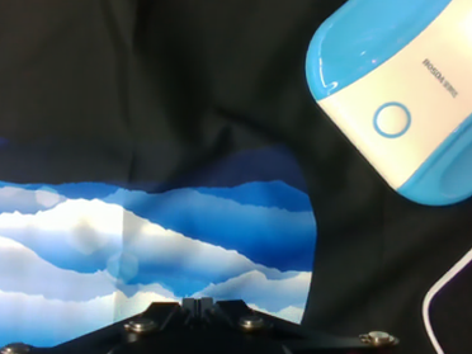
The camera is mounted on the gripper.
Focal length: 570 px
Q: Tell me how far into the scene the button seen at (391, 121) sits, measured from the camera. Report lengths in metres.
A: 0.422 metres
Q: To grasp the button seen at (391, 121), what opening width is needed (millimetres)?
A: 26 millimetres
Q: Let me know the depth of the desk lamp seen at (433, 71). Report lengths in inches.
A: 16.5 inches
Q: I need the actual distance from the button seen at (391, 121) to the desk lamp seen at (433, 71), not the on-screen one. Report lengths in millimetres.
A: 46 millimetres
